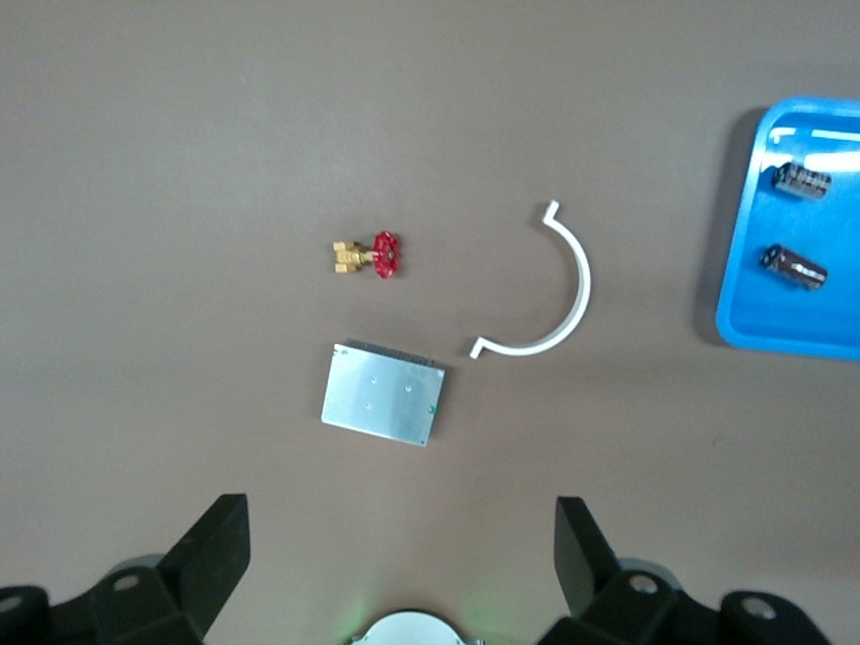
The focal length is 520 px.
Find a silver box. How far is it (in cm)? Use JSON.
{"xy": [383, 390], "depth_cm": 60.7}
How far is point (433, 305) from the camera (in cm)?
62.1
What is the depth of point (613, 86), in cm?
55.9
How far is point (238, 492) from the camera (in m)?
0.69
